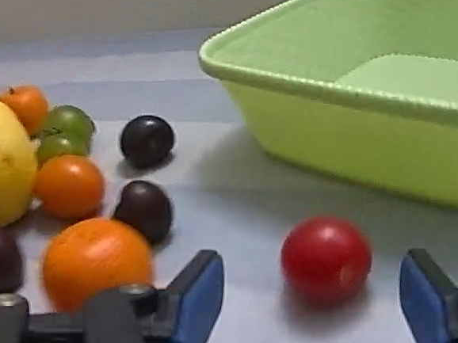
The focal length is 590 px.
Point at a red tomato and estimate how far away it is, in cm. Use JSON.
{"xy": [326, 259], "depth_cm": 18.2}
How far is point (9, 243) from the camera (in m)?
0.209
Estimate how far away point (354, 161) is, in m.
0.236
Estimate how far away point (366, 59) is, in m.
0.363
